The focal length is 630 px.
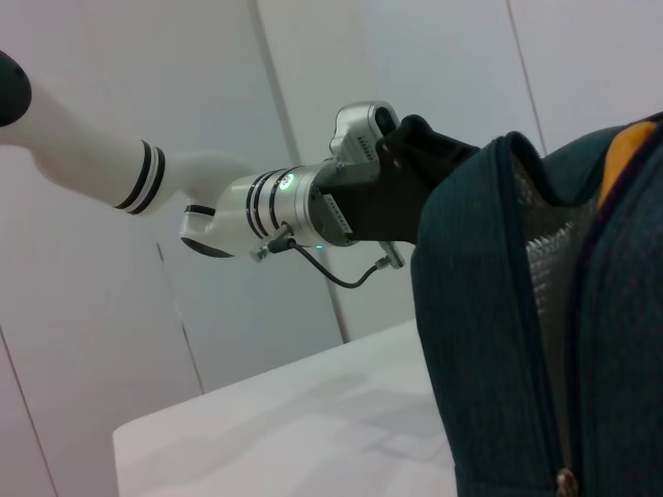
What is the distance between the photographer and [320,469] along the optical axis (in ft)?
1.572

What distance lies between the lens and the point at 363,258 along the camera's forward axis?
4.246 feet

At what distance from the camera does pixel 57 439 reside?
1365mm

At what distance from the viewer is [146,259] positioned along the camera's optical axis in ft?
4.584

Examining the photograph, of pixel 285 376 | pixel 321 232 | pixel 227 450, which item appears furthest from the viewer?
pixel 285 376

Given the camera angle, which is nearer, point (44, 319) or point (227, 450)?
point (227, 450)

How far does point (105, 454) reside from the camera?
1.392m

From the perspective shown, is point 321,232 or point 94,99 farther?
point 94,99

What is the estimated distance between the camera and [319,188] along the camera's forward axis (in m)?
0.462

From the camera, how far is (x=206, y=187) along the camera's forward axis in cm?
54.5

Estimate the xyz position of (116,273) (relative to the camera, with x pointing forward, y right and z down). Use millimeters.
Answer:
(1382, -486, 51)

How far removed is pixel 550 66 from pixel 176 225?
0.940 meters

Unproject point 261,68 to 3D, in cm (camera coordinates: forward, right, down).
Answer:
(146.0, -17.8, -42.2)

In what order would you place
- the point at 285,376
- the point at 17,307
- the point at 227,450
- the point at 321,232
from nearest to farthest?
the point at 321,232 → the point at 227,450 → the point at 285,376 → the point at 17,307

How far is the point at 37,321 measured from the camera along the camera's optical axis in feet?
4.402

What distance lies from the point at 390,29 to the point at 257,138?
561 mm

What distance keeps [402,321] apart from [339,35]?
0.545 meters

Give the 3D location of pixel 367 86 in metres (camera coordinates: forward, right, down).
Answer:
(1.081, 0.049, -0.283)

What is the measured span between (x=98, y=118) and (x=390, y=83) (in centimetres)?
70.4

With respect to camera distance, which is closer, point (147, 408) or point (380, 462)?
point (380, 462)

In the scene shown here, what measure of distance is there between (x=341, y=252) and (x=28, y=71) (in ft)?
2.513

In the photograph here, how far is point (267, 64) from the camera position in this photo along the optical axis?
145.5 cm

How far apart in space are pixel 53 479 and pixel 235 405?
879 mm
